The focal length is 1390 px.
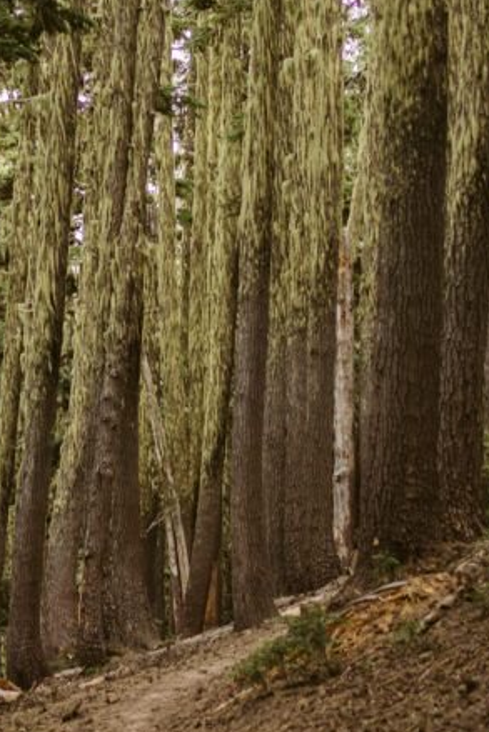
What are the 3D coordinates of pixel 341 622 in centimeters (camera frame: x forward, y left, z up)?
(1152, -78, -208)

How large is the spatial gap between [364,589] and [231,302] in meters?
11.6

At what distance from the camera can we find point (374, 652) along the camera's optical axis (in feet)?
34.0

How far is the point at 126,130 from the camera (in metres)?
20.1

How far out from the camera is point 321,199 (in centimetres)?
1980

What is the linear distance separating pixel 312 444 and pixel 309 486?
0.57 meters

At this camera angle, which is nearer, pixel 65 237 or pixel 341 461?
pixel 65 237

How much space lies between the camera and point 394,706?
351 inches

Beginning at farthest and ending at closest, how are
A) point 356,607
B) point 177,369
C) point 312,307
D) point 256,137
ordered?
1. point 177,369
2. point 312,307
3. point 256,137
4. point 356,607

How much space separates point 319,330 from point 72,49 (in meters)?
5.27

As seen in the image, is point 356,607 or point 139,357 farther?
point 139,357

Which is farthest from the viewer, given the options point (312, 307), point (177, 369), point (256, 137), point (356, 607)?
point (177, 369)

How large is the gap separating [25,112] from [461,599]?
17653 millimetres

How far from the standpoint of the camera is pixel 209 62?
29262 millimetres

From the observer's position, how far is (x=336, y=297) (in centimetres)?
2381

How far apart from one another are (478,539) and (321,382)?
7059mm

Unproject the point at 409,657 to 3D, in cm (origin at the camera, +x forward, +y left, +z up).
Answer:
(979, -113, -200)

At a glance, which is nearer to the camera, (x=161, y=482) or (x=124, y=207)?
(x=124, y=207)

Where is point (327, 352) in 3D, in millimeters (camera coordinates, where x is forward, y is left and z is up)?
(19940, -1177, 199)

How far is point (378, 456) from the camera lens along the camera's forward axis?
12.1 m

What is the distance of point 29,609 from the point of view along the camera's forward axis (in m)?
18.2

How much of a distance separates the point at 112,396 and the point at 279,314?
357 centimetres

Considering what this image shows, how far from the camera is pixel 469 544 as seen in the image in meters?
12.4
